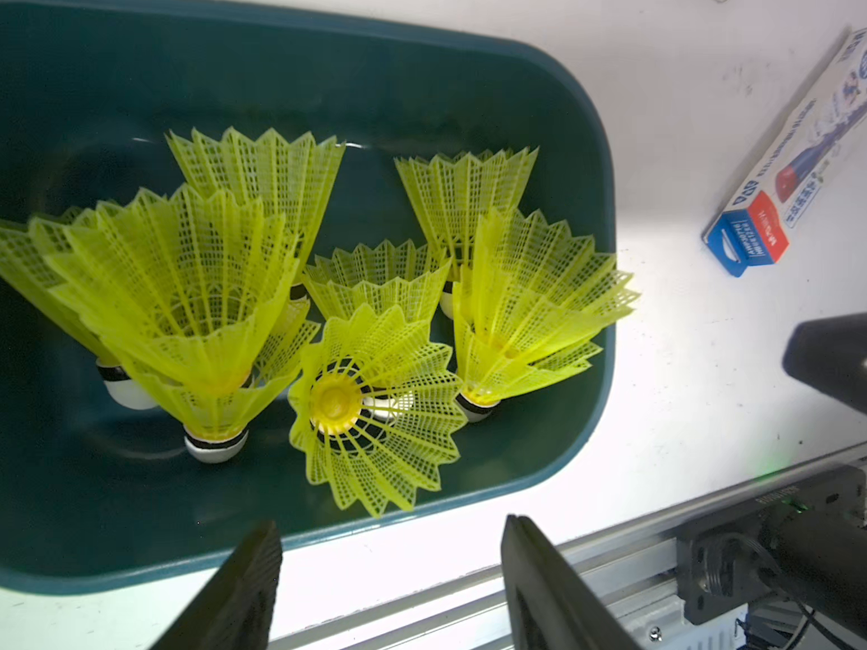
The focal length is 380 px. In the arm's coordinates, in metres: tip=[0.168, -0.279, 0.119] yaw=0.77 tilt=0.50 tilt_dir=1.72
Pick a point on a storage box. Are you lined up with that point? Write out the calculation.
Storage box: pixel (588, 166)
Going straight down, the gripper lands at: (356, 452)
Gap right in the picture ≈ 0.097 m
Gap up in the picture ≈ 0.105 m
Picture right, in the arm's axes = (cos(yaw), sin(yaw)) = (cos(0.77), sin(0.77)) = (0.718, 0.696)
Picture up, in the arm's axes = (-sin(yaw), cos(yaw)) = (-0.696, 0.718)
Move = gap right × picture right + gap up × picture up = 0.097 × (0.718, 0.696) + 0.105 × (-0.696, 0.718) = (-0.003, 0.143) m
Goal = tip + move = (0.168, -0.279) + (-0.003, 0.143) = (0.165, -0.136) m
Distance to move = √((-0.003)² + 0.143²) = 0.143 m
Lined up (within 0.02 m)? 0.143 ≥ 0.02, so no
